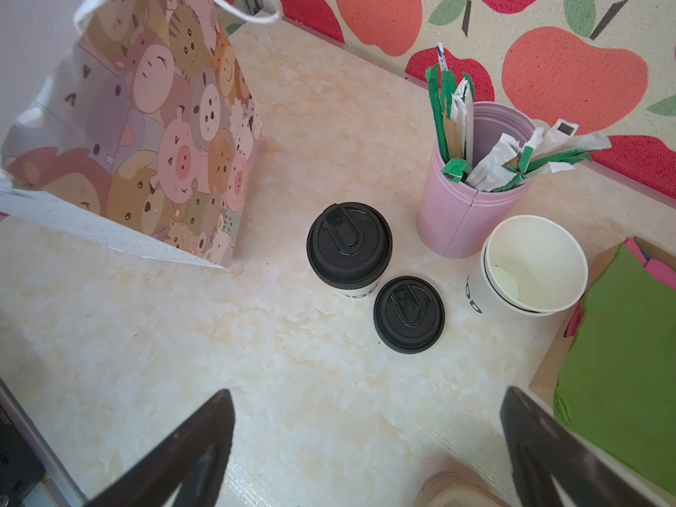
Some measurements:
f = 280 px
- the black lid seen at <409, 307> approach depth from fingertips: 8.5 inches
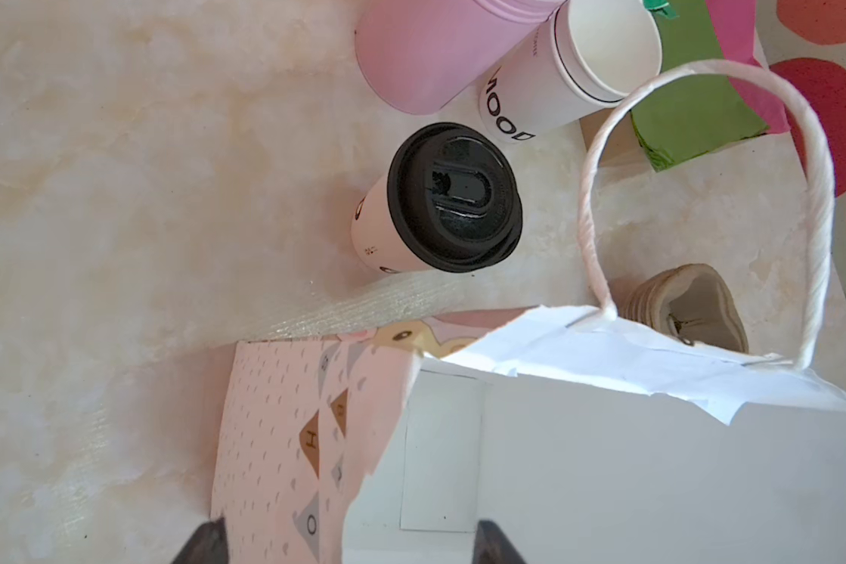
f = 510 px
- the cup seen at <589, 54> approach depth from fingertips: 12.3 inches
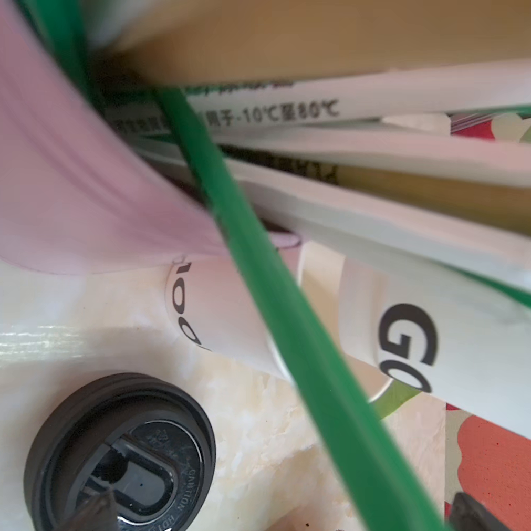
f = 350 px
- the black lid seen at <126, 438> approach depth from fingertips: 2.4 inches
